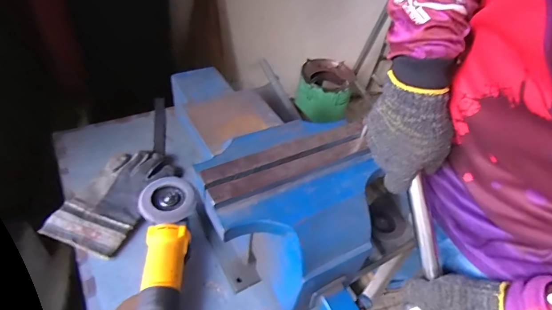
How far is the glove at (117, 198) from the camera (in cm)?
68.2
